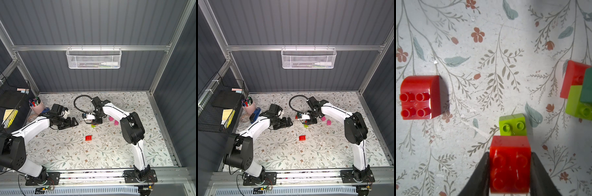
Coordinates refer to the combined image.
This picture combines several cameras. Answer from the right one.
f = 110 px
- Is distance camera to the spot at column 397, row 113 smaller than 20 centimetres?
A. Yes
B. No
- A.
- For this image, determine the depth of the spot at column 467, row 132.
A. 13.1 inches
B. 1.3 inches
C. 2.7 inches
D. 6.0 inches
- D.
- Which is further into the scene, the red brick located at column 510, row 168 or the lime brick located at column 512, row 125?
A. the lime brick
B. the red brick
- A.
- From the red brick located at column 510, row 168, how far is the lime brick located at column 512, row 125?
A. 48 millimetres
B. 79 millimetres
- A.
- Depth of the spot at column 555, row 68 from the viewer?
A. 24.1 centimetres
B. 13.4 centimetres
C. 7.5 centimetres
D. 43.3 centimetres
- B.
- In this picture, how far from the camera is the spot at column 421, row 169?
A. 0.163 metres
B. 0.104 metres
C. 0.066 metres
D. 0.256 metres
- A.
